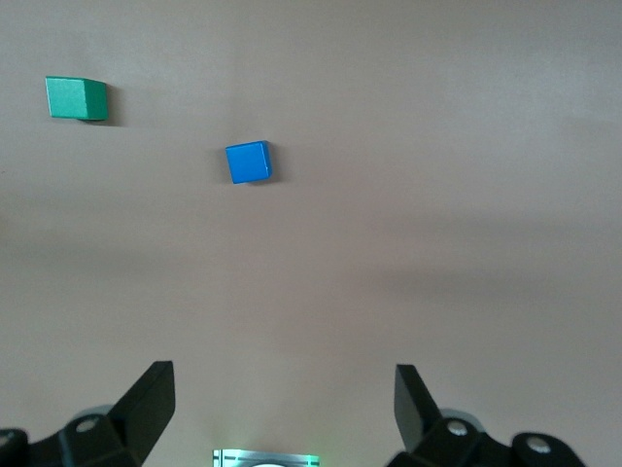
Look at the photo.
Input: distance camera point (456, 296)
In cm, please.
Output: About 59.8 centimetres.
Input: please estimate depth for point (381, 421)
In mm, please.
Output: 663 millimetres.
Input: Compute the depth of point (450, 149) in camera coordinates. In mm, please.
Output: Close to 537 millimetres.
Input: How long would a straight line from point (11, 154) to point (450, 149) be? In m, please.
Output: Somewhere around 0.632 metres.
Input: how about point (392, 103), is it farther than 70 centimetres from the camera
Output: No.
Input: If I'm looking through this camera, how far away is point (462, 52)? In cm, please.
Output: 50.3 centimetres, roughly.
